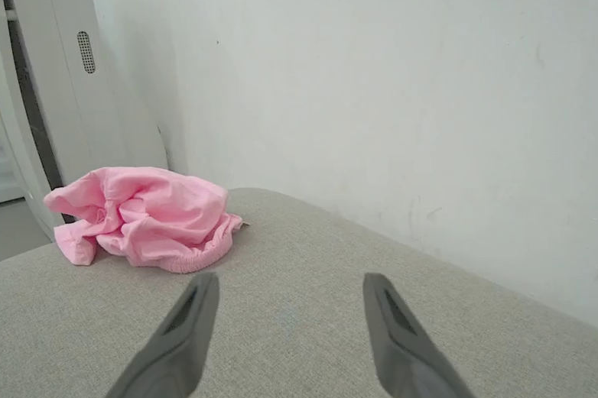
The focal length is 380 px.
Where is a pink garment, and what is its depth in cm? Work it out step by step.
Pixel: (151, 212)
Opposite edges: (138, 265), (146, 167)
Apparent size = √((146 − 138)² + (265 − 167)²) = 98 px
Real size ≈ 10.1 cm
Distance from the camera = focal length × real size / apparent size = 380 × 10.1 / 98 = 39.2 cm
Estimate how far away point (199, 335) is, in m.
0.09
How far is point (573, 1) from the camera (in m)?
0.38
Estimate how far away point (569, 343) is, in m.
0.32
